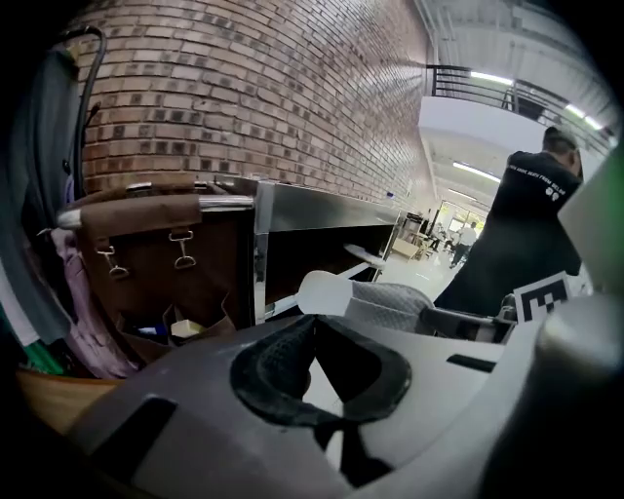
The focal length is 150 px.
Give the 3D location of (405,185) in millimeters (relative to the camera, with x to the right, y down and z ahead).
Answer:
(1492, -987, 2031)

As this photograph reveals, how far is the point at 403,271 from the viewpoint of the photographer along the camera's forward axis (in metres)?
2.586

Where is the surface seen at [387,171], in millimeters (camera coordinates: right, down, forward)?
(856, -863, 1453)

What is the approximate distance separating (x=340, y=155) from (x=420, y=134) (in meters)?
2.237

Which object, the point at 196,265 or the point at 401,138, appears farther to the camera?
the point at 401,138

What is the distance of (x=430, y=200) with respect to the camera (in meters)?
3.752

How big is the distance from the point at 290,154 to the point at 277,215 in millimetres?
637

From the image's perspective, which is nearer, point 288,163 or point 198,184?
point 198,184

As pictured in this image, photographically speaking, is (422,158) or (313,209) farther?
(422,158)

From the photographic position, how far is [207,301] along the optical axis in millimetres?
227

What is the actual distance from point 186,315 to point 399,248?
1.631 m

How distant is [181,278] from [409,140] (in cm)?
256.3

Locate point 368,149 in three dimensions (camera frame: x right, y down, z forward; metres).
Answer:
(0.479, -0.835, 1.079)

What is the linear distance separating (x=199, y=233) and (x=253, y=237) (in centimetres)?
7.8

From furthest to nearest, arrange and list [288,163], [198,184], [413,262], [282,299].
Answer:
1. [413,262]
2. [288,163]
3. [198,184]
4. [282,299]

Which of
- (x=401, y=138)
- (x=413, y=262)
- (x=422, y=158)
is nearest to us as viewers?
(x=401, y=138)

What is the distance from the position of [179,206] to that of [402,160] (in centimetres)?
228.9

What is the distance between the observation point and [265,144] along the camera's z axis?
58.7 centimetres

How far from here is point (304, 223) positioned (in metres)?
0.273

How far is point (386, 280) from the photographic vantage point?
2246 mm

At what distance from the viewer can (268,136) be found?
57.5cm

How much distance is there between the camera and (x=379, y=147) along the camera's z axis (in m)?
1.174

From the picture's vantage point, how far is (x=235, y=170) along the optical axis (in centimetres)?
55.6
